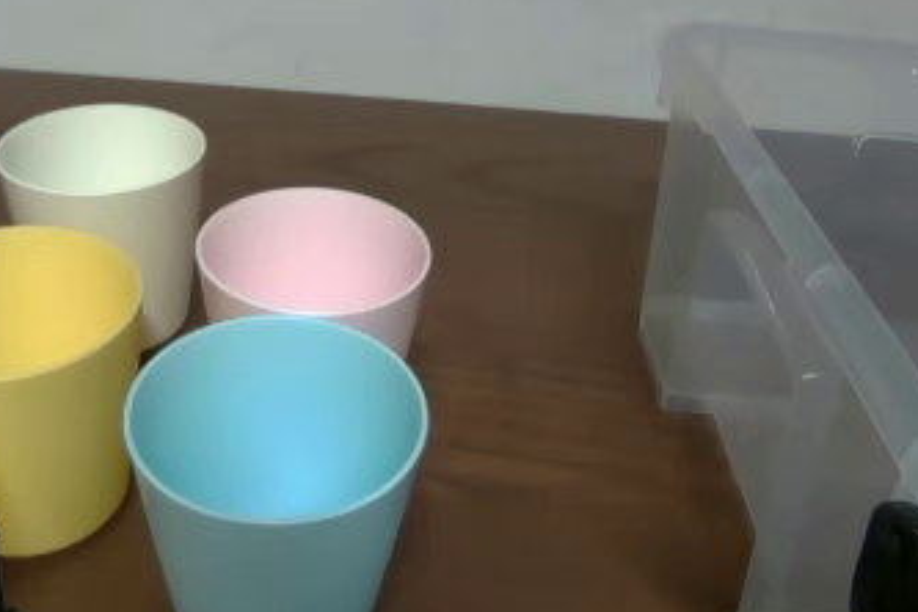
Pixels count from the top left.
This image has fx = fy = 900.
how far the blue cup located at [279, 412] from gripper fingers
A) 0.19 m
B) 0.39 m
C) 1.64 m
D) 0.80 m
A
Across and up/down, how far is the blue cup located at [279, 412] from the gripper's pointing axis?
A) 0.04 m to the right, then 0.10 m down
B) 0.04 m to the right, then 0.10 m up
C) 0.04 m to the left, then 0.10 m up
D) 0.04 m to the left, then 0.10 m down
D
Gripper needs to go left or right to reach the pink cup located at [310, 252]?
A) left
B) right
A
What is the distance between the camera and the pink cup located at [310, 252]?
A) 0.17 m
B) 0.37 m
B
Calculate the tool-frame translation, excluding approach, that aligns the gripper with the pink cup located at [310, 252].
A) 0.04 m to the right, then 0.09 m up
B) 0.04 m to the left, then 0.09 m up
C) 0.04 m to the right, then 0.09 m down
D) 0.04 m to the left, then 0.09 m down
D
